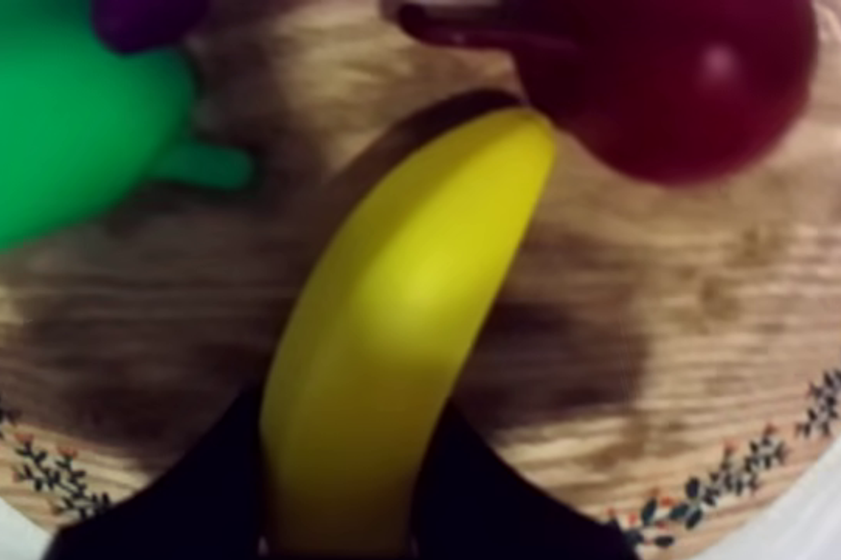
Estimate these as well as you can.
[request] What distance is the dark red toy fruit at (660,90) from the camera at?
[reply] Approximately 7 centimeters.
